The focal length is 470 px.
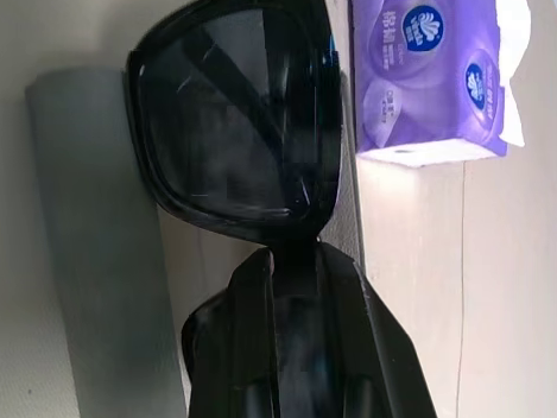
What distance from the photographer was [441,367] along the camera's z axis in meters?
0.342

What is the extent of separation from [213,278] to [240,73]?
8.0 centimetres

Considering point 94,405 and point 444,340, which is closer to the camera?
point 94,405

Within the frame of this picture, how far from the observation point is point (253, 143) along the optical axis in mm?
118

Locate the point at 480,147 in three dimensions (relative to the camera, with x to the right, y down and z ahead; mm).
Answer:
(108, -32, 258)

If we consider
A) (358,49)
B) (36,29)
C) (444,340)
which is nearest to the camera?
(36,29)

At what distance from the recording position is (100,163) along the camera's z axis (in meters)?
0.143

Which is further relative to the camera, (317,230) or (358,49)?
(358,49)

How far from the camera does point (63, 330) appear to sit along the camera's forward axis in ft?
0.425

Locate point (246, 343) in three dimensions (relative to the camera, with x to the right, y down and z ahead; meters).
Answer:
(-0.006, 0.026, 0.089)

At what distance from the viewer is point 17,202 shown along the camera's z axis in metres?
0.124

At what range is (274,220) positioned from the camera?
119 mm

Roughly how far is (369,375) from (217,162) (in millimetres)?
65

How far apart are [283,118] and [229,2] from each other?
1.21 inches

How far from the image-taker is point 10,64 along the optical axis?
0.126 metres

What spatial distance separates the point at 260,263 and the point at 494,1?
8.78 inches

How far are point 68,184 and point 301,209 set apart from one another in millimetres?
69

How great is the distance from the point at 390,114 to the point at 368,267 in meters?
0.086

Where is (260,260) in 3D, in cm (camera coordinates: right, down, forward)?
(-0.4, 1.3, 11.6)

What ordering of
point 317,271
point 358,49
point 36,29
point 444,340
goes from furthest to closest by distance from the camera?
point 444,340 → point 358,49 → point 36,29 → point 317,271

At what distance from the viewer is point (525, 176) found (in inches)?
22.52

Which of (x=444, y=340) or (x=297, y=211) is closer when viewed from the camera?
(x=297, y=211)

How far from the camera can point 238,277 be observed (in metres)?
0.110
